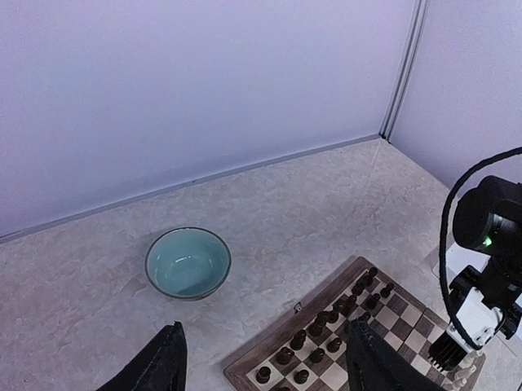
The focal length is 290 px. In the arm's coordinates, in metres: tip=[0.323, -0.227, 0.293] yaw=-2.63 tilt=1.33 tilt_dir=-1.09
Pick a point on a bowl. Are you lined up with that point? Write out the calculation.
Bowl: pixel (189, 260)
Going straight down, the gripper lands: below the picture
Error right in the picture ~ -0.087 m
Error up in the picture ~ 0.222 m
Picture right, in the arm's axes = (cos(yaw), sin(yaw)) = (cos(-2.63), sin(-2.63)) = (-0.872, -0.490)
Picture up, in the arm's axes = (-sin(yaw), cos(yaw)) = (0.490, -0.872)
Move = error right * picture right + error up * picture up = -0.087 * (-0.872, -0.490) + 0.222 * (0.490, -0.872) = (0.185, -0.151) m
Target = tip + move = (0.323, -0.227) + (0.185, -0.151) = (0.508, -0.378) m
Length of the move = sqrt(0.185**2 + (-0.151)**2) = 0.239 m
Lined up (within 0.02 m)? 0.239 >= 0.02, so no
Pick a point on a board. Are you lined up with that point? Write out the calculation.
Board: pixel (401, 319)
Going straight down, the gripper lands: below the picture
Error right in the picture ~ 0.230 m
Error up in the picture ~ 0.121 m
Picture right, in the arm's axes = (cos(yaw), sin(yaw)) = (cos(-2.63), sin(-2.63)) = (-0.872, -0.490)
Picture up, in the arm's axes = (-sin(yaw), cos(yaw)) = (0.490, -0.872)
Move = error right * picture right + error up * picture up = 0.230 * (-0.872, -0.490) + 0.121 * (0.490, -0.872) = (-0.141, -0.218) m
Target = tip + move = (0.323, -0.227) + (-0.141, -0.218) = (0.182, -0.445) m
Length of the move = sqrt((-0.141)**2 + (-0.218)**2) = 0.260 m
Lined up (within 0.02 m)? 0.260 >= 0.02, so no
